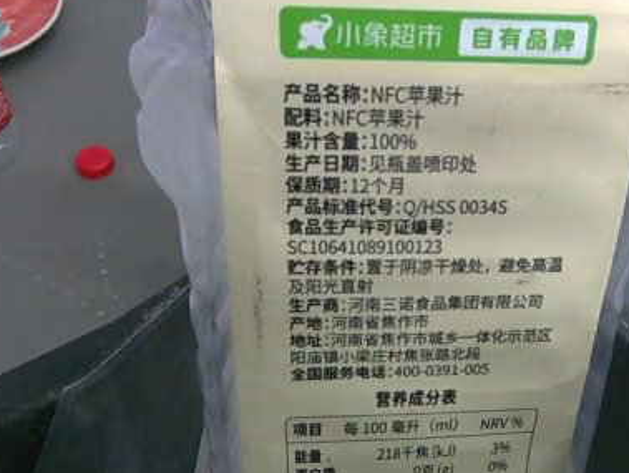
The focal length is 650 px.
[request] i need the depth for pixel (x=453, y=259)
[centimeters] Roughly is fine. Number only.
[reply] 8
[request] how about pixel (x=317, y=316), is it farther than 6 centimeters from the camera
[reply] Yes
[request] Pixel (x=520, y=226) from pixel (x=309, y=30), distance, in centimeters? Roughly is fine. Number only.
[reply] 4
